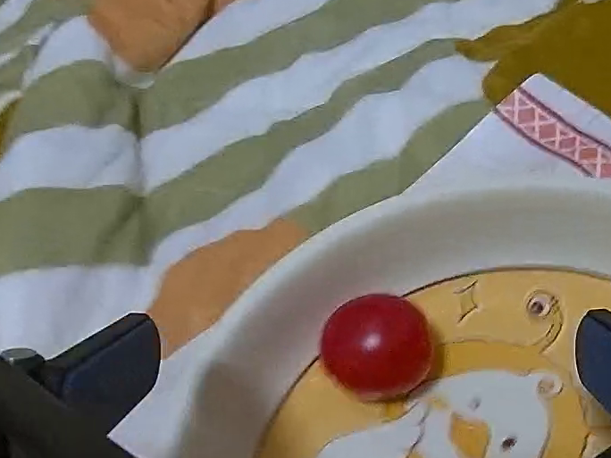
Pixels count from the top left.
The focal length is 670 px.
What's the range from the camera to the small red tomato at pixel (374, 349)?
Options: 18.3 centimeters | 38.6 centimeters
18.3 centimeters
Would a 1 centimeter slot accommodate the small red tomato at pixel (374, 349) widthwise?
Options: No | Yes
No
